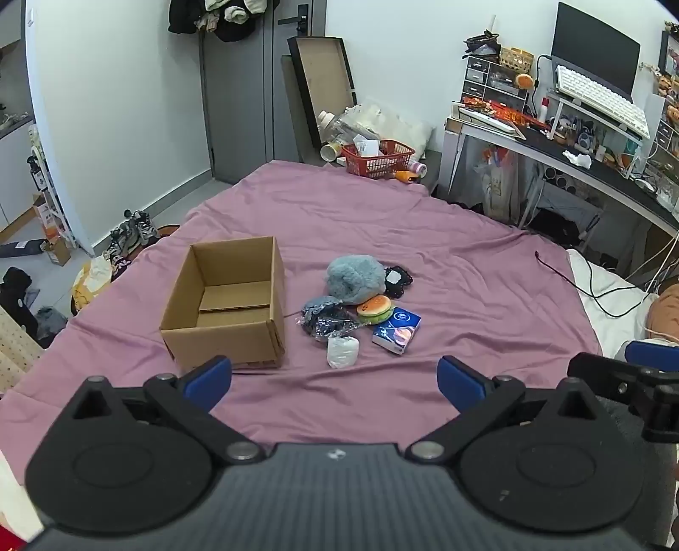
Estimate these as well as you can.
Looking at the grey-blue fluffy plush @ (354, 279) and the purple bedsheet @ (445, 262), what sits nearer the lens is the grey-blue fluffy plush.
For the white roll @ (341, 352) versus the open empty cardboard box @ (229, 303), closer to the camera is the white roll.
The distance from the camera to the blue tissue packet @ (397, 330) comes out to 17.2 in.
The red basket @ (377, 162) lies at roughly 32.4 in from the camera.
